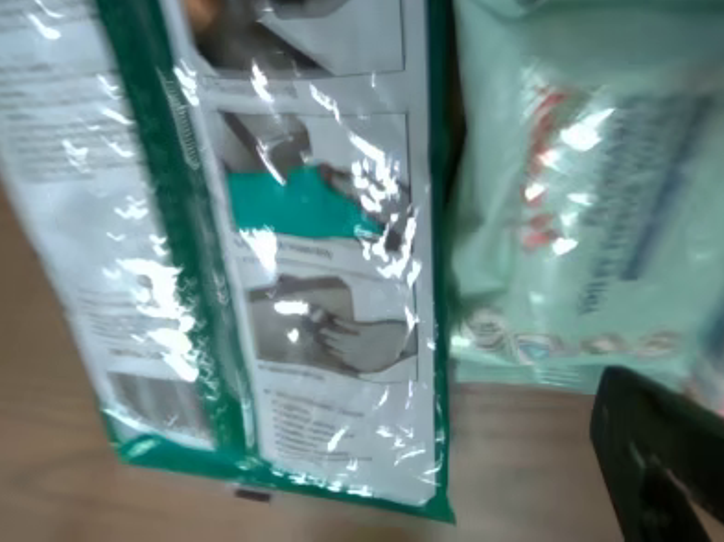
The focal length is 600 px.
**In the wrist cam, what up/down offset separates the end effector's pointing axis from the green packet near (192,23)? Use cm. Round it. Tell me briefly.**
Estimate: 5 centimeters up.

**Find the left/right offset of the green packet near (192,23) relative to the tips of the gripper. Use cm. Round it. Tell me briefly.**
Around 2 centimeters to the left.

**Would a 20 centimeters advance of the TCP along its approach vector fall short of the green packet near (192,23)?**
No.

